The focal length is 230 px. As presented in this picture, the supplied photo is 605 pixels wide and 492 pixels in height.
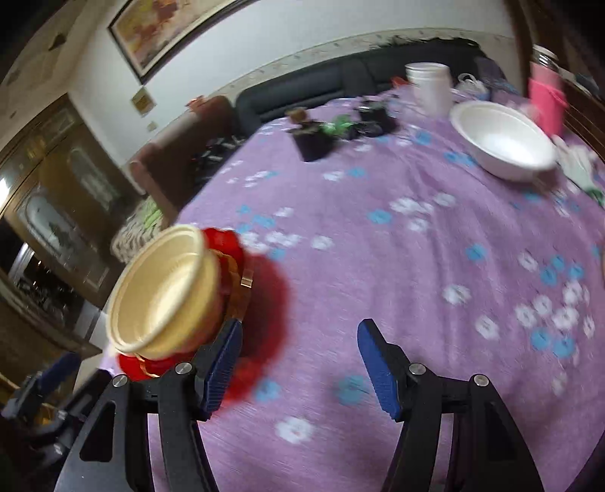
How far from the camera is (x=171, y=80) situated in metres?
1.349

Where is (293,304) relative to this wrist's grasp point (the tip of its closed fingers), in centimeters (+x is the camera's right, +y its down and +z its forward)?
(-0.7, 0.3, 7.9)

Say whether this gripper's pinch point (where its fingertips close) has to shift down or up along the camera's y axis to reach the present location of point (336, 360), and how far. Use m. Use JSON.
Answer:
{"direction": "down", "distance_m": 0.038}

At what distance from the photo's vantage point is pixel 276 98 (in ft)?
4.051

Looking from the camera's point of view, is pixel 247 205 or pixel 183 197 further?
pixel 183 197

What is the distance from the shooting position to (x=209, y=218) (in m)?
0.374

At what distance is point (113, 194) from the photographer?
7.392 ft

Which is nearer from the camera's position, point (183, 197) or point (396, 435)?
point (396, 435)

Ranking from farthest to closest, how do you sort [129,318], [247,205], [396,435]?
1. [247,205]
2. [129,318]
3. [396,435]

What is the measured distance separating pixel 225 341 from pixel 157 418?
0.632 ft

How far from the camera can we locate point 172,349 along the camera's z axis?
15.9 cm

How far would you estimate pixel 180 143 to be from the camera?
3.811 ft

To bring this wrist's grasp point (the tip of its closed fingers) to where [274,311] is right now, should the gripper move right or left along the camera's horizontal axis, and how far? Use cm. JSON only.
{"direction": "left", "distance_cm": 2.4}

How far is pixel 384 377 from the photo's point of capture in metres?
0.076

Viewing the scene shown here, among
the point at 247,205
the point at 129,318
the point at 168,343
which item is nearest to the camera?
the point at 168,343

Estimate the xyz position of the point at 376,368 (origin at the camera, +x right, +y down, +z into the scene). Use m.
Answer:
(0.032, 0.045, 0.086)

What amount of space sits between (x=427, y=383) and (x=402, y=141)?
13.77 inches

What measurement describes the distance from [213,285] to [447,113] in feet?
1.585

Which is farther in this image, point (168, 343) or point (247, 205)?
point (247, 205)

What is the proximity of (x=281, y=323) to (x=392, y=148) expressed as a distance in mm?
291

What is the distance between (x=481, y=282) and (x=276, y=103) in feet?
5.100

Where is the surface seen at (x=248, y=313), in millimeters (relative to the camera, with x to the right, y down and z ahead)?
(-50, 52, 220)

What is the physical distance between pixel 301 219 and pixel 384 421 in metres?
0.229

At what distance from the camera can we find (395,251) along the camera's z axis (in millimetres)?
199

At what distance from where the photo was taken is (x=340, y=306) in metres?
0.189

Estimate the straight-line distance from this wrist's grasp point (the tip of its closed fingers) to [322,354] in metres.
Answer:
0.055

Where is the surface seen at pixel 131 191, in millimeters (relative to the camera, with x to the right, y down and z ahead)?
(-2345, -969, 2507)
